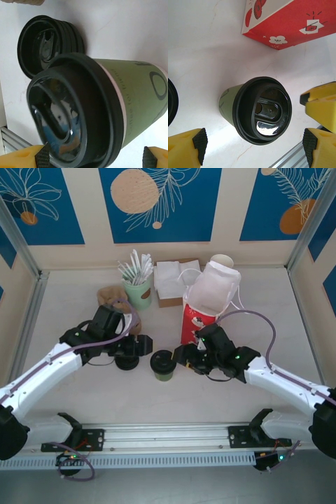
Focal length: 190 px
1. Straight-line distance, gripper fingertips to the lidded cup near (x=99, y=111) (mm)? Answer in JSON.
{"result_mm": 25}
